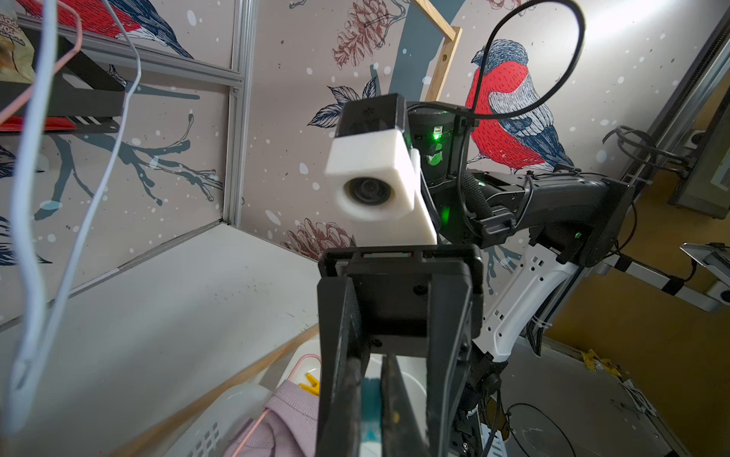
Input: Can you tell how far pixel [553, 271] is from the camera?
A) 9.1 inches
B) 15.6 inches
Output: B)
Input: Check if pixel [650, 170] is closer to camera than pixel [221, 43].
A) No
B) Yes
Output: B)
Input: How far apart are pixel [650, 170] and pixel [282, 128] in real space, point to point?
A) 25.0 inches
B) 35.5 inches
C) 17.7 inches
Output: B)
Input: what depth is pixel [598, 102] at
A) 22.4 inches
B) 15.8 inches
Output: A)
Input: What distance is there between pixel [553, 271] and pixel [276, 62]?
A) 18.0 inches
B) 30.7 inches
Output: B)
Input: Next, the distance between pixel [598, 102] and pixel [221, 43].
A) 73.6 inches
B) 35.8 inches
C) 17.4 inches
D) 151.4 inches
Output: B)
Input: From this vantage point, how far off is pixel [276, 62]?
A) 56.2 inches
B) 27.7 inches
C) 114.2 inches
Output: B)
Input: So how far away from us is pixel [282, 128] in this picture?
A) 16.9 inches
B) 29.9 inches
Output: B)
